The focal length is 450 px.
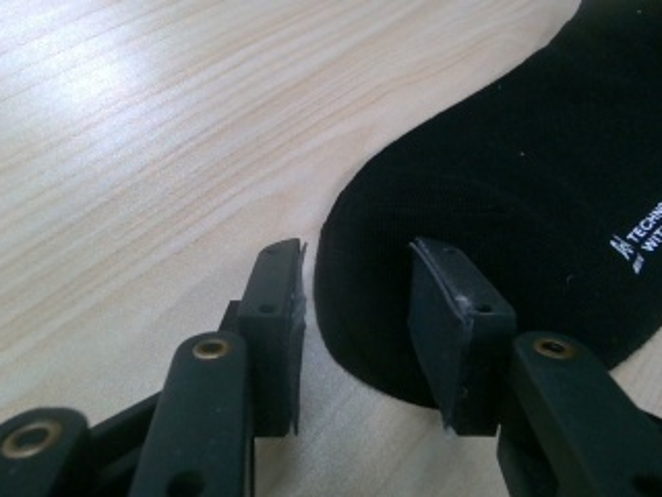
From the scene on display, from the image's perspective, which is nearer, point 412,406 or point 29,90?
point 412,406

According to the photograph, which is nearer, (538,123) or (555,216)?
(555,216)

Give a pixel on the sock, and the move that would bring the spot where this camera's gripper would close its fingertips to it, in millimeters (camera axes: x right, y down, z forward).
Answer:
(540, 187), offset (52, -24, 11)

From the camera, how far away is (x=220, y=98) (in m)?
0.151

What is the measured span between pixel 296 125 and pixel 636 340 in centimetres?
11.0

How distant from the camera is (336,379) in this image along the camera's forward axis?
4.06 inches

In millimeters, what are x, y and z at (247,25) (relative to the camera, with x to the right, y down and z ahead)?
(-33, -87, 173)

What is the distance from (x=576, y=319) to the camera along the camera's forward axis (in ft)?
0.326

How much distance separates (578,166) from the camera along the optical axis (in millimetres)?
134

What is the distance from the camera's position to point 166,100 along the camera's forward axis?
148 mm

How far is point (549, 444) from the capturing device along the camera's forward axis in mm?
56

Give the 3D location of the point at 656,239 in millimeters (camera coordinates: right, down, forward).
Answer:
(84, -2, 117)

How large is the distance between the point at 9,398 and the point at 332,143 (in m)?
0.110

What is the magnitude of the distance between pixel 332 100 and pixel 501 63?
2.83 inches

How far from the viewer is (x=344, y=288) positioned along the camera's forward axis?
98 mm

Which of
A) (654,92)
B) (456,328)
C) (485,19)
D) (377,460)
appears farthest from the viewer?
(485,19)

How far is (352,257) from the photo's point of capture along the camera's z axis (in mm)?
102

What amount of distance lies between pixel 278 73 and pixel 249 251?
0.244 ft
